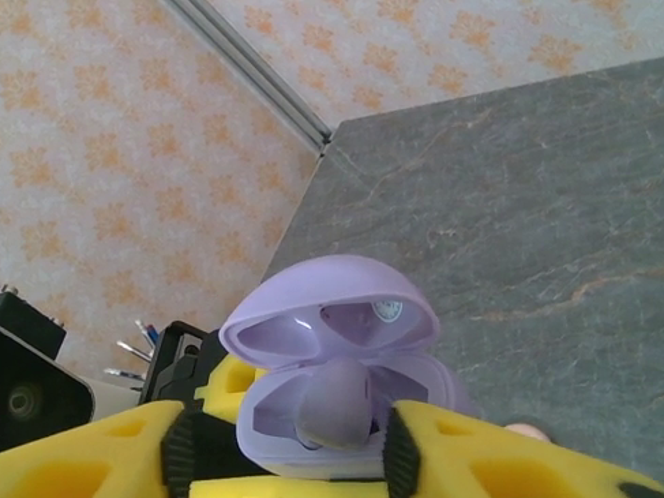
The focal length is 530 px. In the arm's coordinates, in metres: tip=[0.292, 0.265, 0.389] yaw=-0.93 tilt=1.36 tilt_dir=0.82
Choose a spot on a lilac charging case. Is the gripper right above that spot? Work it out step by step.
Lilac charging case: at (341, 304)
Going straight down, the gripper lands at: (346, 457)
Gap right in the picture ≈ 0.007 m
Gap up in the picture ≈ 0.028 m
Picture right, in the arm's axes = (cos(yaw), sin(yaw)) = (cos(-0.93), sin(-0.93)) = (0.598, -0.802)
Picture up, in the arm's axes = (-sin(yaw), cos(yaw)) = (0.802, 0.598)
Move = gap right × picture right + gap up × picture up = 0.007 × (0.598, -0.802) + 0.028 × (0.802, 0.598) = (0.027, 0.011) m
Target = tip + move = (0.292, 0.265) + (0.027, 0.011) = (0.319, 0.276) m
Length of the move = √(0.027² + 0.011²) = 0.029 m
Lined up (within 0.02 m)? 0.029 ≥ 0.02, so no
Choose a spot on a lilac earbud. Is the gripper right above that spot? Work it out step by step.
Lilac earbud: at (346, 389)
Going straight down, the gripper lands at: (346, 457)
Gap right in the picture ≈ 0.003 m
Gap up in the picture ≈ 0.012 m
Picture right, in the arm's axes = (cos(yaw), sin(yaw)) = (cos(-0.93), sin(-0.93)) = (0.598, -0.802)
Picture up, in the arm's axes = (-sin(yaw), cos(yaw)) = (0.802, 0.598)
Move = gap right × picture right + gap up × picture up = 0.003 × (0.598, -0.802) + 0.012 × (0.802, 0.598) = (0.011, 0.005) m
Target = tip + move = (0.292, 0.265) + (0.011, 0.005) = (0.303, 0.270) m
Length of the move = √(0.011² + 0.005²) = 0.012 m
Lined up (within 0.02 m)? 0.012 < 0.02, so yes
